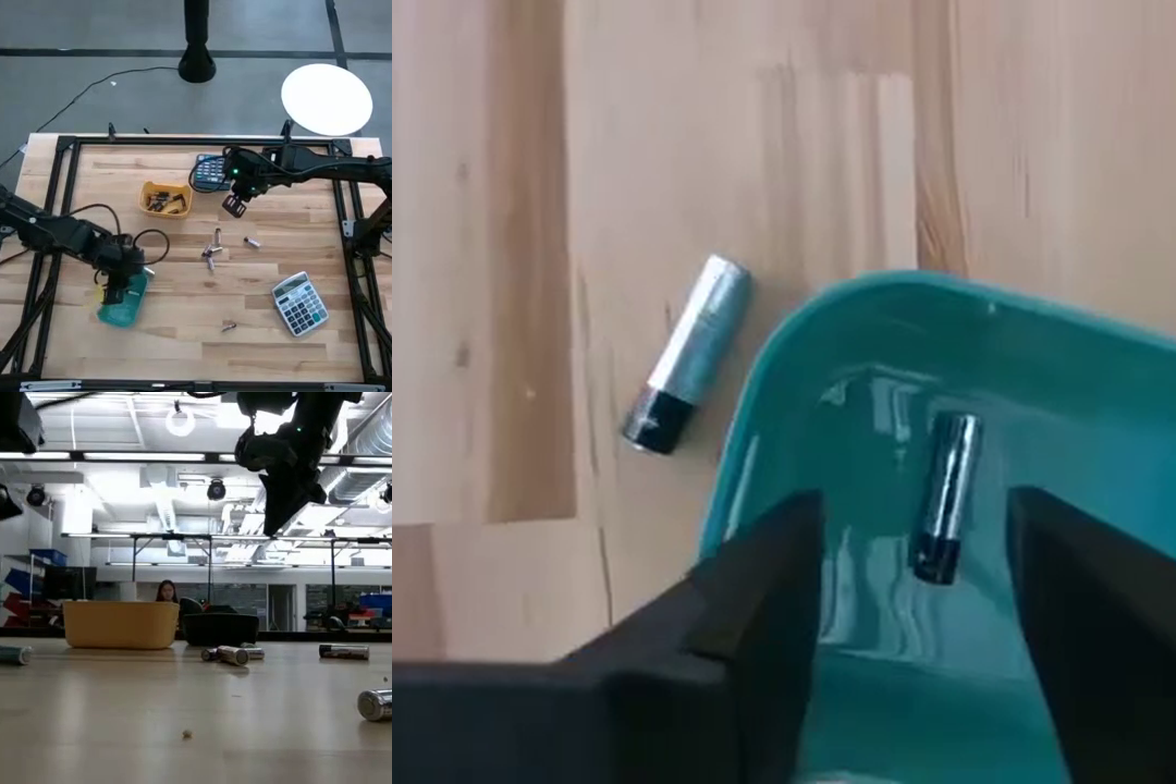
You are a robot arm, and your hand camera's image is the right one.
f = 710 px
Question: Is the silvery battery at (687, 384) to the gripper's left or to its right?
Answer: left

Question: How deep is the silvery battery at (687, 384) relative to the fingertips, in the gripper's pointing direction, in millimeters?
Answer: 64 mm

